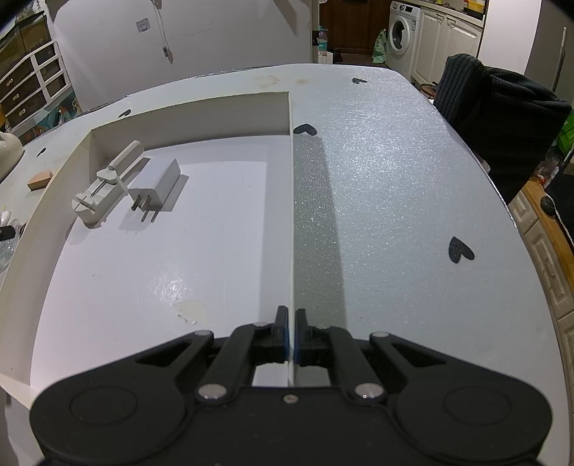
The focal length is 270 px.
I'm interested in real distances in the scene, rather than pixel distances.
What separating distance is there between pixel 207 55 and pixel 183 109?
0.867m

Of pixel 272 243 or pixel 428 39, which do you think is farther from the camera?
pixel 428 39

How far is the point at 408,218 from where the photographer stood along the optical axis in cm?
21.3

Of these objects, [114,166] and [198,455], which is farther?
[114,166]

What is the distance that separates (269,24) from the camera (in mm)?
744

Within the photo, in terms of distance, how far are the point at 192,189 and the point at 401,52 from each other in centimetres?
268.9

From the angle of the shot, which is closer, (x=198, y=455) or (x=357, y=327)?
(x=198, y=455)

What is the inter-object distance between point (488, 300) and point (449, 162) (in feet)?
0.544

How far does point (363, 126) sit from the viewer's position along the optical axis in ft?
0.956

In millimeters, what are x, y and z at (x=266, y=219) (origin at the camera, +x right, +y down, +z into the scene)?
(-22, -23, 214)

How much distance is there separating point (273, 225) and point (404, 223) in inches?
4.28

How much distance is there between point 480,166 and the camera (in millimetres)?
254

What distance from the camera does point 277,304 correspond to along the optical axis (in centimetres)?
17.5

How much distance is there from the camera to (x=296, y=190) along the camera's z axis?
0.766 ft

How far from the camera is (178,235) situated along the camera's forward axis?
209 mm

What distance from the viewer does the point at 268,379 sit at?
0.442ft

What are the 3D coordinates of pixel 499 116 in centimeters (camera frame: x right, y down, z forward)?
(34.3, -22.1, 30.5)

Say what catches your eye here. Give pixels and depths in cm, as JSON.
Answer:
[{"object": "dark garment", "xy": [502, 118], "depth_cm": 30.9}, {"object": "white plug adapter", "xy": [158, 183], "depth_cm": 21.8}, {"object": "white tray", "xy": [190, 111], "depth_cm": 25.9}]
